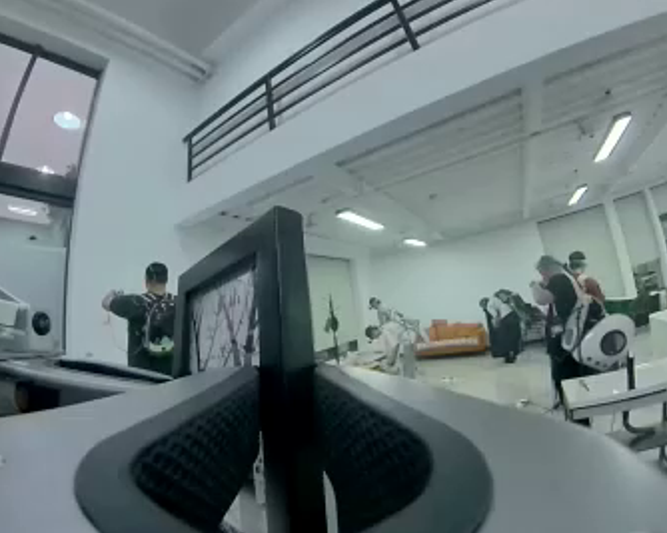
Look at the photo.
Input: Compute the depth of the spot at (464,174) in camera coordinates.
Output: About 381.3 cm.
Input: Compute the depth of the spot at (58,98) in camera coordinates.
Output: About 240.3 cm.
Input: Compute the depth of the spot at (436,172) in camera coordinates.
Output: About 364.9 cm.
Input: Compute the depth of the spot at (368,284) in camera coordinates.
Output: About 768.3 cm.
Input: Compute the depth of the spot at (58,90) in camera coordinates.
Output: About 239.4 cm.
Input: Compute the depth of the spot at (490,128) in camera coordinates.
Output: About 276.2 cm.
